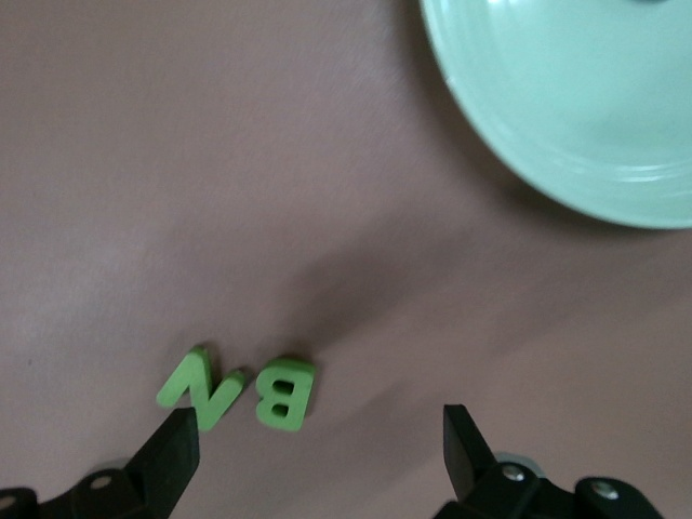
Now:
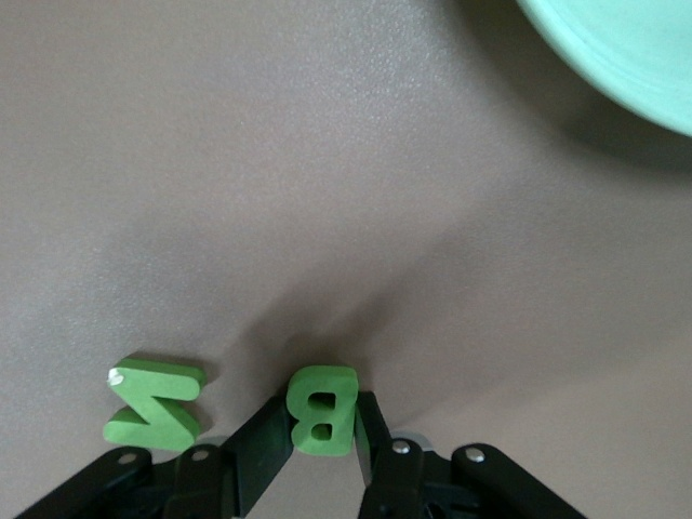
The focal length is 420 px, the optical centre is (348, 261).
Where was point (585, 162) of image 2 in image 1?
[517, 216]
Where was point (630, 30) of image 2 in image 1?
[551, 123]
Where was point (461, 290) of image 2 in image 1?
[415, 307]
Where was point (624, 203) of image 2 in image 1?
[546, 250]
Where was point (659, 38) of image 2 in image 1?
[572, 130]
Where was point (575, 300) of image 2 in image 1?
[505, 321]
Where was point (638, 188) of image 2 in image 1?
[558, 239]
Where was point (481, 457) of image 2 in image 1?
on the gripper
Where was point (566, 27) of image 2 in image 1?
[494, 125]
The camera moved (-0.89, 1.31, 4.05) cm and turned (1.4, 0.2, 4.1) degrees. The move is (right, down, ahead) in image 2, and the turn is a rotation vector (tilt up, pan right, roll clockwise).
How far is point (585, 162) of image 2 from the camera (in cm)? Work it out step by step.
Match in image 1: (517, 216)
Lens distortion: small
Corrected for the turn = (517, 216) rotated by (-1.4, -0.2, -4.1) degrees = (512, 215)
Disparity in x = 512 − 585 = -73 px
Pixels from centre = 512 − 348 = 164 px
Depth = (focal length × move right − pixels from centre × move ahead) ÷ disparity = (420 × (-0.89) − 164 × 4.05) ÷ (-73) = (-373.8 − 664.2) ÷ (-73) = -1038 ÷ (-73) = 14.2 cm
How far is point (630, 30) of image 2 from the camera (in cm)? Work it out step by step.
Match in image 1: (551, 123)
Lens distortion: small
Corrected for the turn = (551, 123) rotated by (-1.4, -0.2, -4.1) degrees = (538, 121)
Disparity in x = 538 − 630 = -92 px
Pixels from centre = 538 − 348 = 190 px
Depth = (focal length × move right − pixels from centre × move ahead) ÷ disparity = (420 × (-0.89) − 190 × 4.05) ÷ (-92) = (-373.8 − 769.5) ÷ (-92) = -1143.3 ÷ (-92) = 12.4 cm
